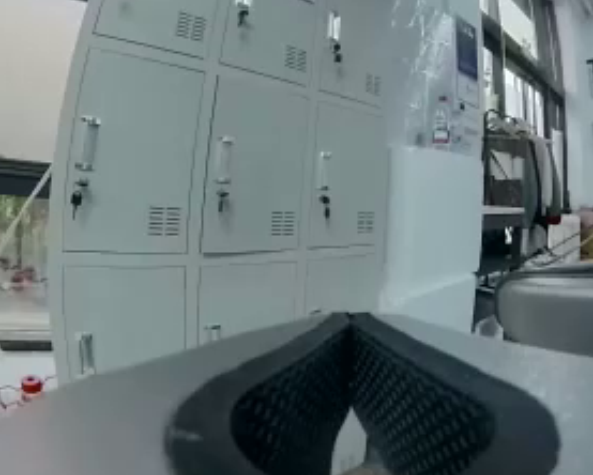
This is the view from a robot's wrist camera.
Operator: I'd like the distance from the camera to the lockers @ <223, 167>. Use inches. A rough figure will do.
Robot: about 30 in
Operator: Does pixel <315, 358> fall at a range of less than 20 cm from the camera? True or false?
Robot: true
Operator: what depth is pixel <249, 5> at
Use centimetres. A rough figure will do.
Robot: about 69 cm
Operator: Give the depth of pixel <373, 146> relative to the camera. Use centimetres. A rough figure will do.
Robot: about 98 cm
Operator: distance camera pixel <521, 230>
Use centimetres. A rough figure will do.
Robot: about 176 cm
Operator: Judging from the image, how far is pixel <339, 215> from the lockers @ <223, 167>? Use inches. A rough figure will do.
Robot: about 15 in
